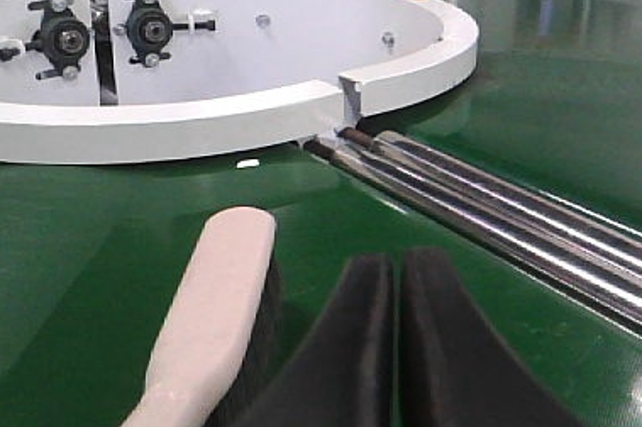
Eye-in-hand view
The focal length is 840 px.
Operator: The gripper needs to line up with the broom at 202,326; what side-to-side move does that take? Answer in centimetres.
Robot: 7.5 left
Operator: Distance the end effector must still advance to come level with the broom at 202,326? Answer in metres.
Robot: 0.186
